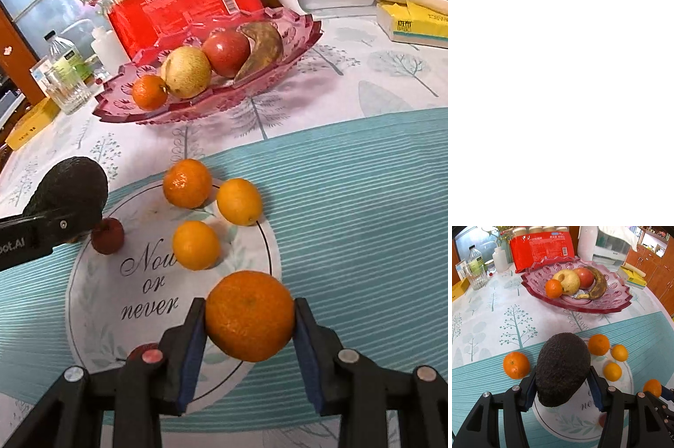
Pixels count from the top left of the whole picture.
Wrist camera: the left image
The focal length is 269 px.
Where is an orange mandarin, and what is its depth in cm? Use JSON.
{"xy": [250, 316], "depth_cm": 9.5}
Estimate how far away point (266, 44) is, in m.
0.246
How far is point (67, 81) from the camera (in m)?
0.399
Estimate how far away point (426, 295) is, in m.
0.141
